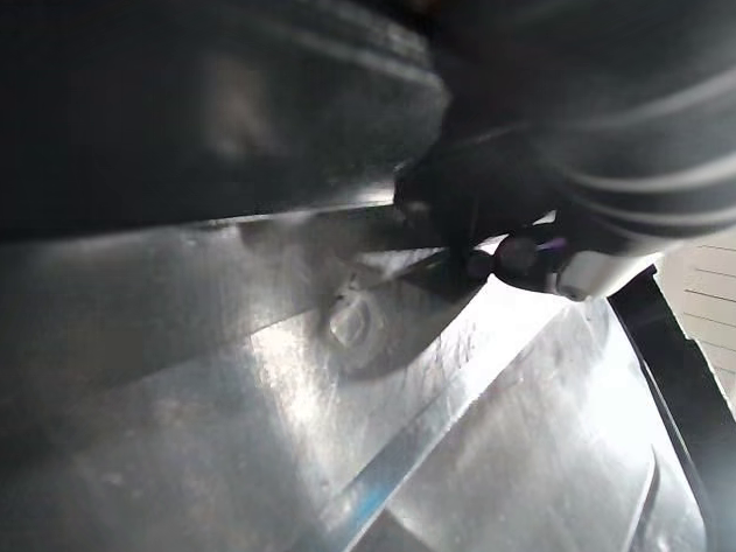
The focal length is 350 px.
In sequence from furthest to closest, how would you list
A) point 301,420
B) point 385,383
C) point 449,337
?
point 449,337
point 385,383
point 301,420

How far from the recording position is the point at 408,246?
0.319 ft

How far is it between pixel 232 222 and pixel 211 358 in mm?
31

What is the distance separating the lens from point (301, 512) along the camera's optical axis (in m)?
0.07

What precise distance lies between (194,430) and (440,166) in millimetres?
81

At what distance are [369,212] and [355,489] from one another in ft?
0.22

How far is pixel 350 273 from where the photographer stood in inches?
3.45

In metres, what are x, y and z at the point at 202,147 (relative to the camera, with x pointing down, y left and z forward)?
(-0.020, 0.025, 0.055)

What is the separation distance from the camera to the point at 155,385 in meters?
0.06

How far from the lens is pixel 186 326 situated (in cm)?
6.4

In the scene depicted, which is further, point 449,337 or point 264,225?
point 449,337

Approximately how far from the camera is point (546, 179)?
0.07 meters

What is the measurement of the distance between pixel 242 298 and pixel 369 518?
0.06 meters

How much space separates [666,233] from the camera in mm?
66

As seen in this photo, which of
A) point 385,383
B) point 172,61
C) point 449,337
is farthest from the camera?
point 449,337

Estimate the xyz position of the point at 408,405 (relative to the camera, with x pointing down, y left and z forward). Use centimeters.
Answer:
(4.5, -1.4, 11.9)

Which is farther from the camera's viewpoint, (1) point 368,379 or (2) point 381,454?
(1) point 368,379

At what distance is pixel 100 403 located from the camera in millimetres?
77

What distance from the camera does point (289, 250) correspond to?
0.07 metres

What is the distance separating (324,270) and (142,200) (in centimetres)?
3.8

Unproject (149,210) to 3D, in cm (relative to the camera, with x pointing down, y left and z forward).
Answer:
(-1.0, 3.4, 5.7)

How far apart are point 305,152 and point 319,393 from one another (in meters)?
0.07

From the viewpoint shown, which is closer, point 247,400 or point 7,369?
point 7,369
